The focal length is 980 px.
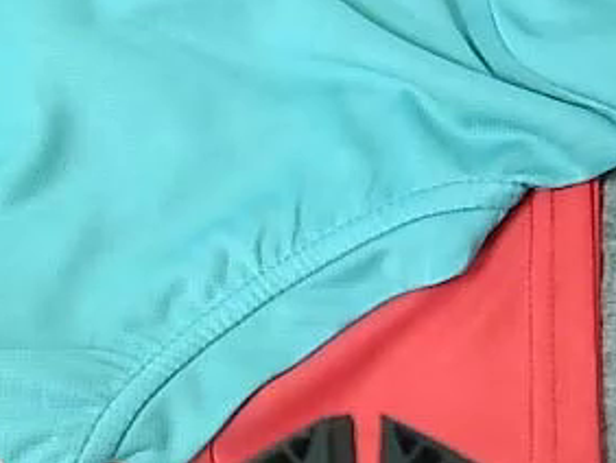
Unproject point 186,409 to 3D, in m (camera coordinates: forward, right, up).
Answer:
(0.265, -0.032, -0.047)

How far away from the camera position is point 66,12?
0.31 m

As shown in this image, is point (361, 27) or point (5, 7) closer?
point (361, 27)

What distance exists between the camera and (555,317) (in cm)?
25.6

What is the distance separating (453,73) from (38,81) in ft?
0.40

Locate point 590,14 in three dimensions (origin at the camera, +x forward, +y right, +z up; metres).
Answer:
(0.266, 0.077, 0.059)

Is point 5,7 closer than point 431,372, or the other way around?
point 431,372

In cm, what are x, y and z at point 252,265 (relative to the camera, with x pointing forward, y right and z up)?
(28.0, -1.6, -1.0)

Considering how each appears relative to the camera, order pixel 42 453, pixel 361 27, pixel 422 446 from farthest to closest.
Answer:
pixel 361 27
pixel 42 453
pixel 422 446

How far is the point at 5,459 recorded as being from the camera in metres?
0.25

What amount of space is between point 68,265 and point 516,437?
13.1 cm

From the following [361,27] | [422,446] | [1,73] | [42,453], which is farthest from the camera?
[1,73]

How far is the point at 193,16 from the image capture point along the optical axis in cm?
30.1

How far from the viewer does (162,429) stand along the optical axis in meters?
0.26

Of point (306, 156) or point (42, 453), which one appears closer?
point (42, 453)

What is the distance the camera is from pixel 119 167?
292 mm

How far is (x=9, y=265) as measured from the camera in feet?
0.91

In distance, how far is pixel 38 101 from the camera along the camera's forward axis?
0.982ft

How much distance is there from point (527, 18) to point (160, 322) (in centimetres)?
13.2

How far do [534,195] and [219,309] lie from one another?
93 millimetres

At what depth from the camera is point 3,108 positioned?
30.3 cm

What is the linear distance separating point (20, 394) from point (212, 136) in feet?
0.29

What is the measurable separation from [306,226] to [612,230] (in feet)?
0.28
